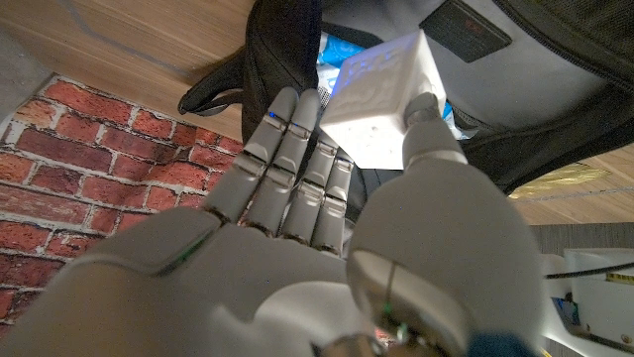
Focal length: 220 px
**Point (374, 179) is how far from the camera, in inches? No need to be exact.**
12in

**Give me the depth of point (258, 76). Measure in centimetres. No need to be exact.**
22cm

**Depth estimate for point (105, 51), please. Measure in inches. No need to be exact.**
17in

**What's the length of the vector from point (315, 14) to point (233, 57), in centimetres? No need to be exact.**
27cm

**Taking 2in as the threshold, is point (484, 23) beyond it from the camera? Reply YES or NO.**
YES

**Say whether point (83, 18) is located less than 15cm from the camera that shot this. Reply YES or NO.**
NO

